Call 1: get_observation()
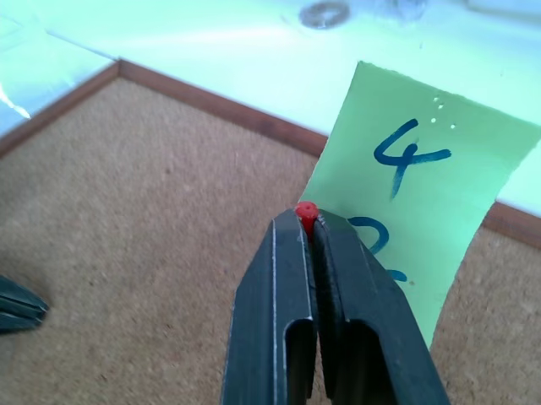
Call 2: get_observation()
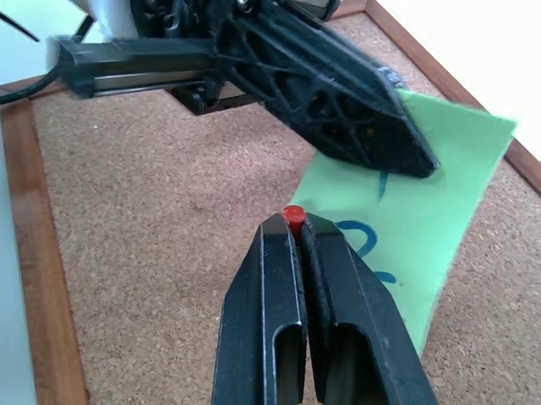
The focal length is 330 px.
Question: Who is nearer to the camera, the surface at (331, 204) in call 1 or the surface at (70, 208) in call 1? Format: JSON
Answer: {"value": "surface at (331, 204) in call 1"}

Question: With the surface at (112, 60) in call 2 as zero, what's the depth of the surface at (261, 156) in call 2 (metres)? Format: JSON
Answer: {"value_m": 0.121}

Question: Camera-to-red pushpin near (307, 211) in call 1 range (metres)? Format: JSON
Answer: {"value_m": 0.100}

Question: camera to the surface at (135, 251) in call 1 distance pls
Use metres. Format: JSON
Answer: {"value_m": 0.176}

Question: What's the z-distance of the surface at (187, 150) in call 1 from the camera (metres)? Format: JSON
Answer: {"value_m": 0.218}

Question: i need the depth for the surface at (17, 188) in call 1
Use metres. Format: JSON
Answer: {"value_m": 0.212}

